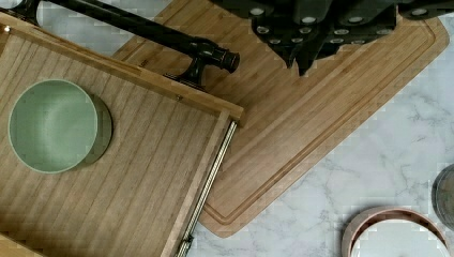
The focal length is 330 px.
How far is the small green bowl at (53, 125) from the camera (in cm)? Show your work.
Real span ≈ 10.9 cm
Edges: (53, 80), (53, 172)
Span in the image = 172 - 80 = 92 px
Depth = focal length × real span / span in the image = 330 × 10.9 / 92 = 39.1 cm
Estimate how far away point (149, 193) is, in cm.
42.2
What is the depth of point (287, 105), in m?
0.438
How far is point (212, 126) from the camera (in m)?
0.424
